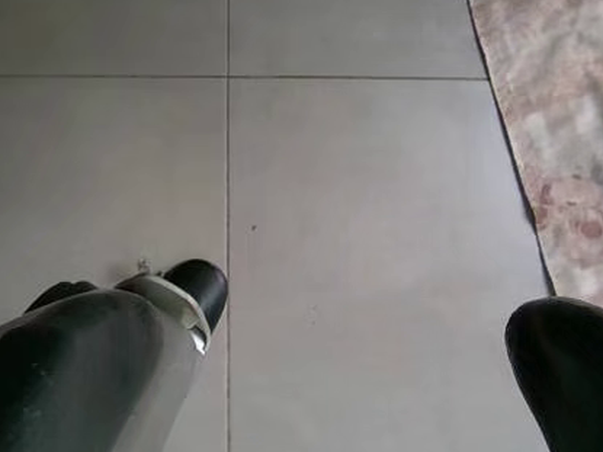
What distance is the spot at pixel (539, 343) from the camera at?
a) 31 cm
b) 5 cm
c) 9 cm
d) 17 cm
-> c)
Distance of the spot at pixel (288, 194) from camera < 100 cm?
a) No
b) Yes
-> b)
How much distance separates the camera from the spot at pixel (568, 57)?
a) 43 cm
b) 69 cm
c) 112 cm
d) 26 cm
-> b)
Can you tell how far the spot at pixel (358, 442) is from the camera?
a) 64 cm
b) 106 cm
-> a)
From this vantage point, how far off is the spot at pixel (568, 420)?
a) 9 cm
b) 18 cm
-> a)
